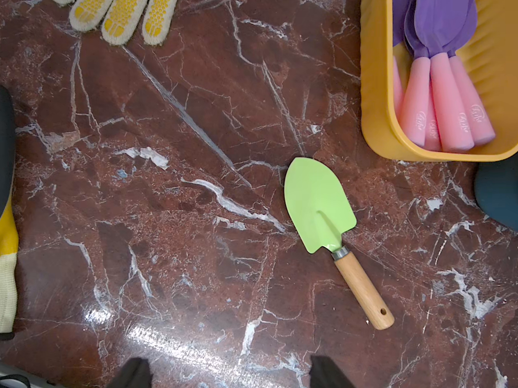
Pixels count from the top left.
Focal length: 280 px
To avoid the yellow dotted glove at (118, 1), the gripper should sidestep right.
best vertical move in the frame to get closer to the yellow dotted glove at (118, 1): up
